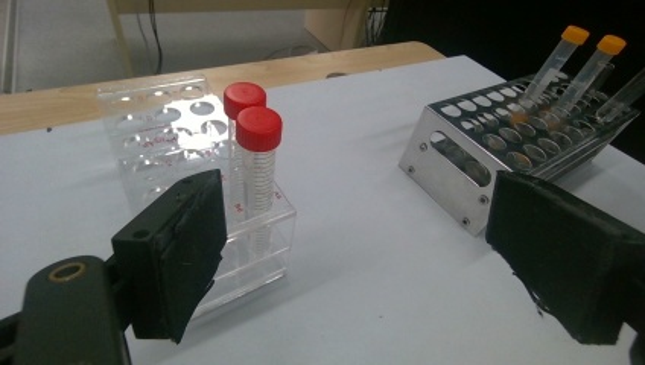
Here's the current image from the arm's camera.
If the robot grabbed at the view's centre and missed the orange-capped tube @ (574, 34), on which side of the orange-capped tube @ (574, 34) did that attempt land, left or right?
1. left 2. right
1
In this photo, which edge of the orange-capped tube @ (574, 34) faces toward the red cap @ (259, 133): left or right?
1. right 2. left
2
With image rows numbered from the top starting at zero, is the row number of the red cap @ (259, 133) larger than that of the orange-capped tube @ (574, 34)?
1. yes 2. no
1
